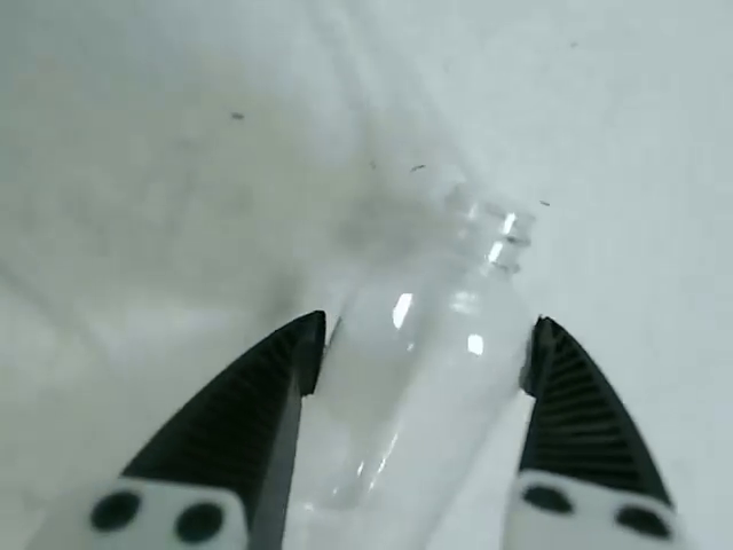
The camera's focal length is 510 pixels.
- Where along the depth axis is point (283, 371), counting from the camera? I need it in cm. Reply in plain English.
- The range from the camera to point (283, 371) is 11.0 cm.
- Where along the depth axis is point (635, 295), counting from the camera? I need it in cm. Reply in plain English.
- The range from the camera to point (635, 295) is 16.2 cm.
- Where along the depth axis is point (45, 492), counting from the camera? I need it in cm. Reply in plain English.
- The range from the camera to point (45, 492) is 13.8 cm.
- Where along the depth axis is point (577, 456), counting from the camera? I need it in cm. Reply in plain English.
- The range from the camera to point (577, 456) is 8.8 cm.
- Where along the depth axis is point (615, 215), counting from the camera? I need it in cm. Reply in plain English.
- The range from the camera to point (615, 215) is 15.3 cm.
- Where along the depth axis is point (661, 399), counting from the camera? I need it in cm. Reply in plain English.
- The range from the camera to point (661, 399) is 17.9 cm.
